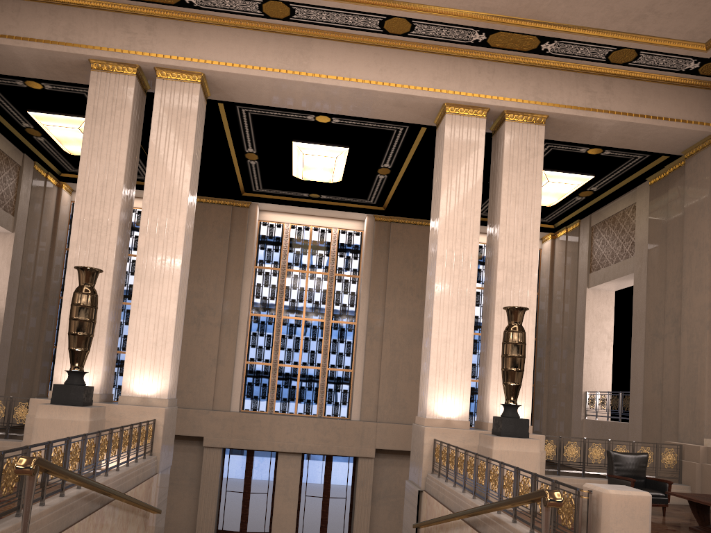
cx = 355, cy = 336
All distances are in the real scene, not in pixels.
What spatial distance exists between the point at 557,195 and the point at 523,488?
396 inches

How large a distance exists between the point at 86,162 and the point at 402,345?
9432 mm

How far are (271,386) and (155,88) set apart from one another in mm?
8888

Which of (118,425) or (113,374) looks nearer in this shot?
(118,425)

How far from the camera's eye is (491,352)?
33.1 feet

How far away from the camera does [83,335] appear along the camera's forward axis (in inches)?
316

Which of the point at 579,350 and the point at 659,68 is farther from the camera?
the point at 579,350

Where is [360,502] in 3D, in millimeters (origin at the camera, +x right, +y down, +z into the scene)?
(136, 4330, 15938)

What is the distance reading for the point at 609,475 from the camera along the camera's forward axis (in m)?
9.03

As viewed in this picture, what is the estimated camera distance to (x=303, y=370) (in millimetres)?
16990

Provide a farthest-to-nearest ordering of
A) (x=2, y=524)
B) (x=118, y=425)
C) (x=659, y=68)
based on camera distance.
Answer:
(x=659, y=68) > (x=118, y=425) > (x=2, y=524)

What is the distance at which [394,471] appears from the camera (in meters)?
16.7

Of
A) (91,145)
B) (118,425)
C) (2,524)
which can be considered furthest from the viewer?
(91,145)

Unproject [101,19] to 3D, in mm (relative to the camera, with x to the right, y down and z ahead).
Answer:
(-4018, -5017, 9659)

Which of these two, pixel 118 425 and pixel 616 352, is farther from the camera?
pixel 616 352

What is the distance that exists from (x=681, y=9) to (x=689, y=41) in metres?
0.91

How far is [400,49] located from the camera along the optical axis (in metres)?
10.1

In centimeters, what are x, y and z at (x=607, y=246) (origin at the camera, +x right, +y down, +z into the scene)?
(600, -216, 1458)

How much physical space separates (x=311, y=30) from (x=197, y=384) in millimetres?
9350

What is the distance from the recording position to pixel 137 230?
55.4ft

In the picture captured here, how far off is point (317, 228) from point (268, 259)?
65.0 inches

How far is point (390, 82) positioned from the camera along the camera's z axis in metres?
10.1

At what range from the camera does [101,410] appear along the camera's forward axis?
8.20 meters
